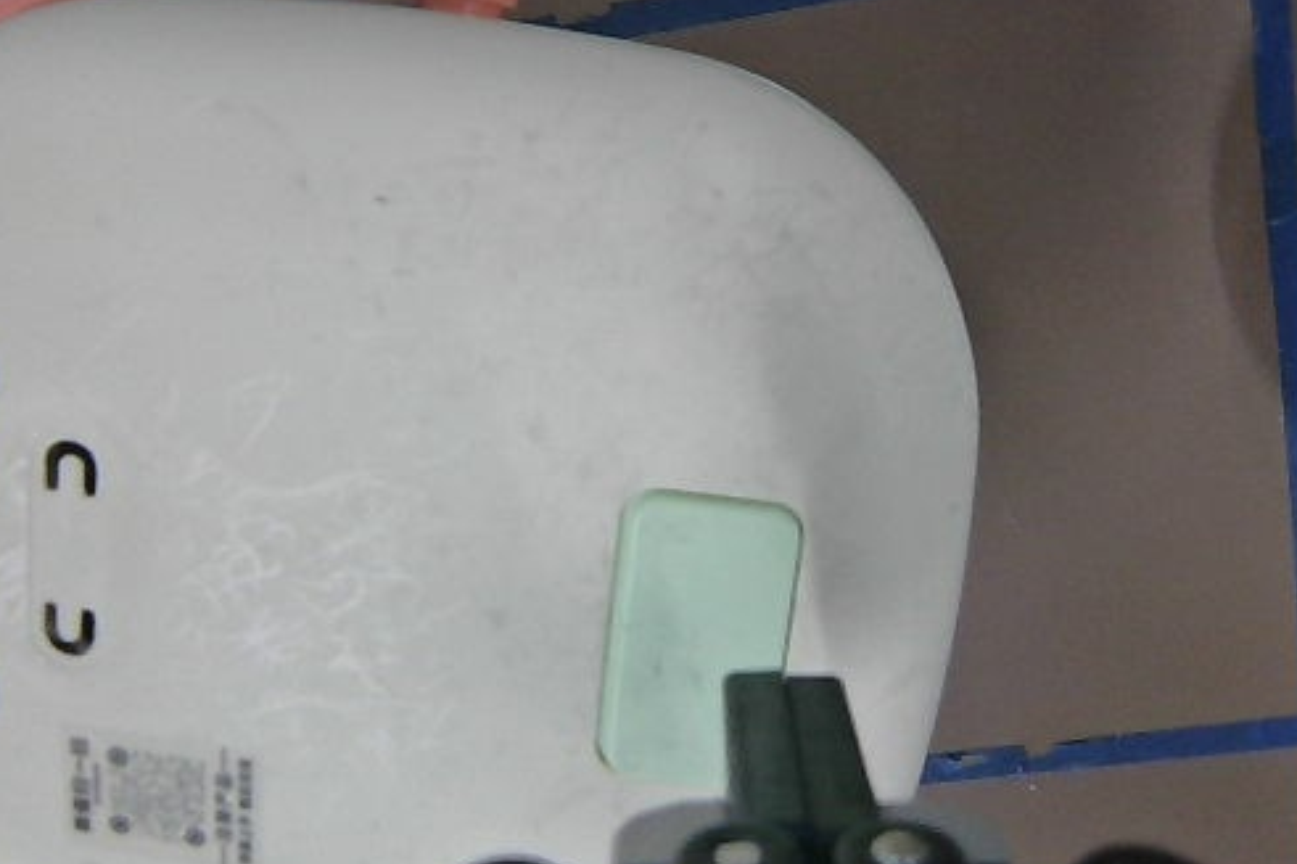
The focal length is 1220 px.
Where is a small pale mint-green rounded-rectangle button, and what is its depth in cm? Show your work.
Pixel: (706, 564)
Edge pixels: (608, 627), (786, 653)
Span in pixels = √((786 − 608)² + (653 − 627)²) = 180 px
Physical span ≈ 2.6 cm
Depth = focal length × physical span / span in pixels = 1220 × 2.6 / 180 = 17.6 cm
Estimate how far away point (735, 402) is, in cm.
17.0
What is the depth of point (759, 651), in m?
0.175
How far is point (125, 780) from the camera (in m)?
0.187
